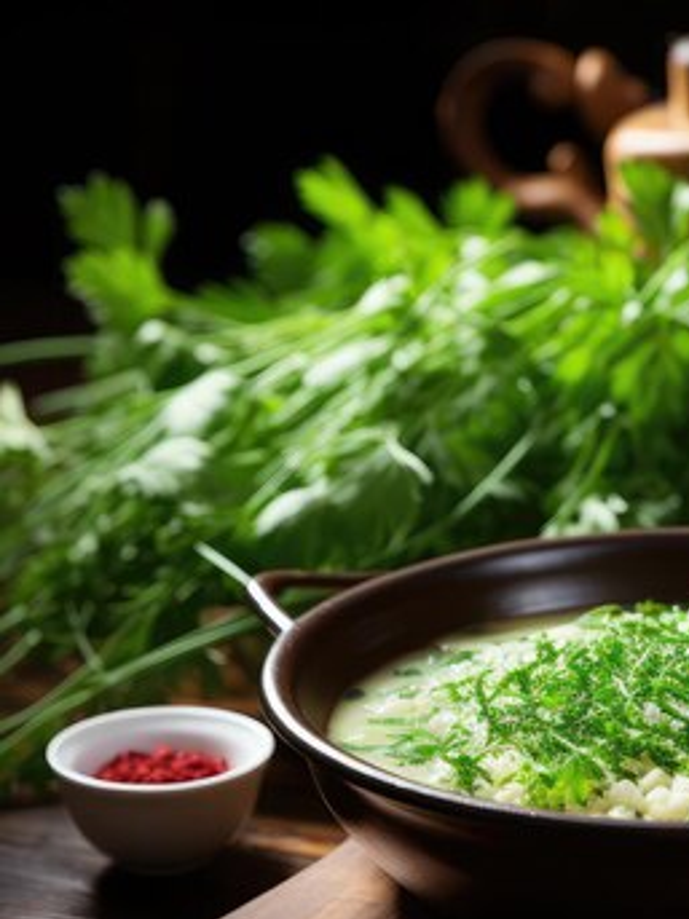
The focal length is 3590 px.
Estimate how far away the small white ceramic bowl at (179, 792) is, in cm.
110.0
